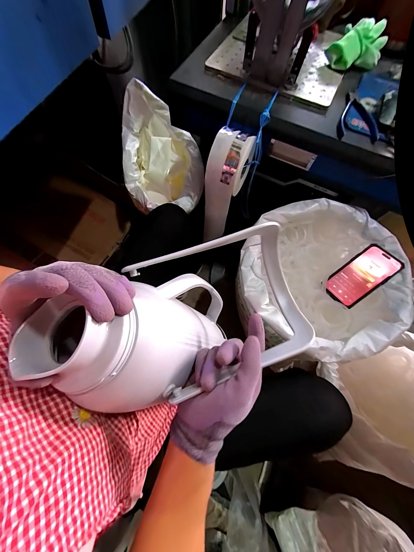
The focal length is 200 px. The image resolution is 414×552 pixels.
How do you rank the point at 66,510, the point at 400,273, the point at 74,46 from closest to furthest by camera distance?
the point at 66,510 < the point at 74,46 < the point at 400,273

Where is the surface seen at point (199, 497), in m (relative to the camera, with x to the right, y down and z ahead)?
(-0.008, 0.231, 0.208)

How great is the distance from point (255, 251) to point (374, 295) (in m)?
0.28

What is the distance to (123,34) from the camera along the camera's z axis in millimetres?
595

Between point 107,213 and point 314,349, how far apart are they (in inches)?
39.27

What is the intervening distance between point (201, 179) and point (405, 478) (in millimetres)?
912

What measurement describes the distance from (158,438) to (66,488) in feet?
0.72

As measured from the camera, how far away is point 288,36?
1.210 ft

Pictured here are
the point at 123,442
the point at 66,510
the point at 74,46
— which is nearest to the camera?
the point at 66,510

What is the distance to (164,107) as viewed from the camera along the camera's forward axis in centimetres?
69.2

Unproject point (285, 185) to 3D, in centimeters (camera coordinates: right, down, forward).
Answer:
(29.6, -34.2, 75.4)

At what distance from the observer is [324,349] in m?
0.41

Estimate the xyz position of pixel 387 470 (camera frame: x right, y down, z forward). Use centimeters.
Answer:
(42.2, 45.5, 46.7)

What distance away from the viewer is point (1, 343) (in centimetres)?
20.3

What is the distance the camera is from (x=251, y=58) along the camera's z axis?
1.361 feet

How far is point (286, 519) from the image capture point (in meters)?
0.49

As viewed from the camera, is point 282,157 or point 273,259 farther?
point 282,157

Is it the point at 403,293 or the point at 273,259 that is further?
the point at 403,293

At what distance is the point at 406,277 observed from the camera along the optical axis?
1.444 ft

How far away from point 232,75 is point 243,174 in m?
0.20

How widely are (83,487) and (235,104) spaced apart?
24.78 inches

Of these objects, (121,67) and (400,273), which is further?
(121,67)

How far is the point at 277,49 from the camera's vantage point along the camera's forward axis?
1.281 feet
